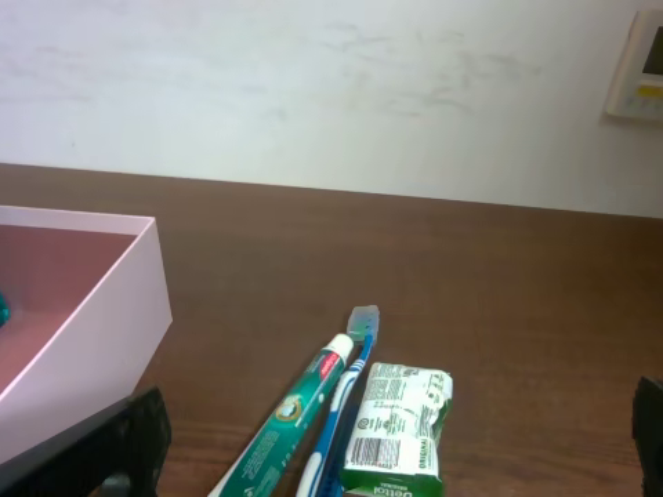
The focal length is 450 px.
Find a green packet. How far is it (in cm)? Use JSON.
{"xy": [391, 460], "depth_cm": 23.6}
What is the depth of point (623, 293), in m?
0.47
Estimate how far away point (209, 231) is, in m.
0.49
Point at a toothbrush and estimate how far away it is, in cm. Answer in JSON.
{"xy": [363, 322], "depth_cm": 36.0}
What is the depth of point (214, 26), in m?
0.52
